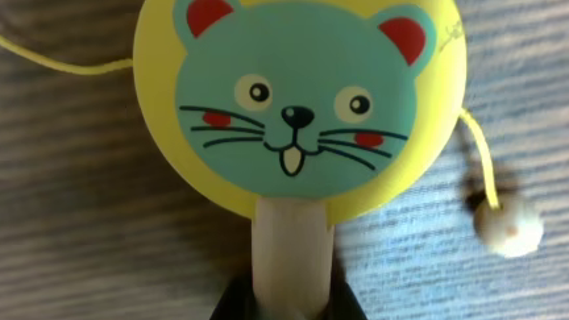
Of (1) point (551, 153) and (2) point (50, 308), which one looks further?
(2) point (50, 308)

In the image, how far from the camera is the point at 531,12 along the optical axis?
6.6cm

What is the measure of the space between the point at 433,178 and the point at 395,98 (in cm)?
2.3

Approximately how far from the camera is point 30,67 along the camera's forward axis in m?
0.07

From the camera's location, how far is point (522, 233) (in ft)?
0.26

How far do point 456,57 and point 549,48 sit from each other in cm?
1.9

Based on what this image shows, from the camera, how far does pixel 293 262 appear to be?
0.252 ft

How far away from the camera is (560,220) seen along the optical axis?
0.09 m

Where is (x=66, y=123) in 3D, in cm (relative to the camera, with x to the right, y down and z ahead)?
(-4.0, -0.7, 7.9)

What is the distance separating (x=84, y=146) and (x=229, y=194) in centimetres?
3.0

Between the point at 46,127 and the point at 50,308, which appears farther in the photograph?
the point at 50,308

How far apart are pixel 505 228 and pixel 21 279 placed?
0.10 m

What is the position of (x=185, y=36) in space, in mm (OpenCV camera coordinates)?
(-15, -19, 64)

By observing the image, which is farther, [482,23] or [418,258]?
[418,258]

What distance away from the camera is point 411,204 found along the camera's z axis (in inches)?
3.31

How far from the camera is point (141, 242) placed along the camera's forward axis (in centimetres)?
9.1

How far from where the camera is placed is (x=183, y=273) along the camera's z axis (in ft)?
0.31

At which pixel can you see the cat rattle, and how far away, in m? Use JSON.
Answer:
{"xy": [297, 58], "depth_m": 0.064}
